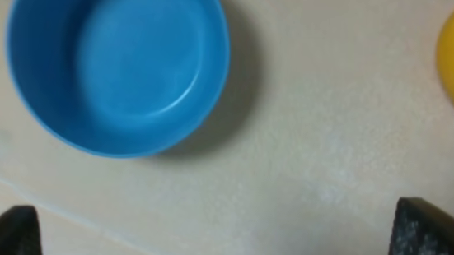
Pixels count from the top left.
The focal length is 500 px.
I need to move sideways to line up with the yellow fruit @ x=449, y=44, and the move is 142 mm right.
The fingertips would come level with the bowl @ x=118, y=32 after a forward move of 199 mm.
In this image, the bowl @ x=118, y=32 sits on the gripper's left.
